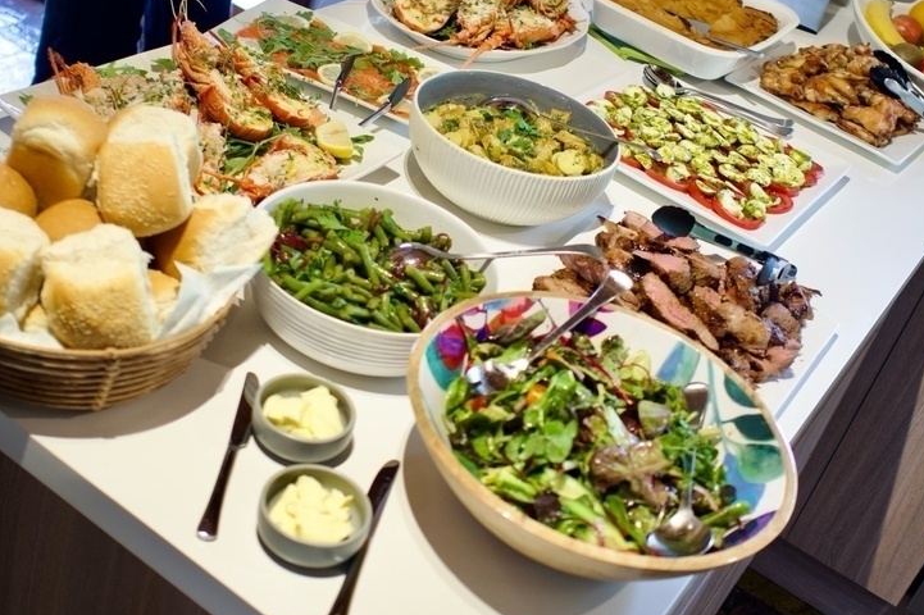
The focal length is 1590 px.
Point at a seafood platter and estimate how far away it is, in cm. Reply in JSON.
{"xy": [228, 112], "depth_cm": 174.0}
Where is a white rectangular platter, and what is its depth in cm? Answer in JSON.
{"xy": [713, 218], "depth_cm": 185.1}
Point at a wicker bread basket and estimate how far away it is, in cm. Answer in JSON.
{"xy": [50, 363], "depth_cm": 128.7}
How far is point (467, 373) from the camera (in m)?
1.385
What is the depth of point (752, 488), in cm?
135.5
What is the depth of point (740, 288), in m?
1.672
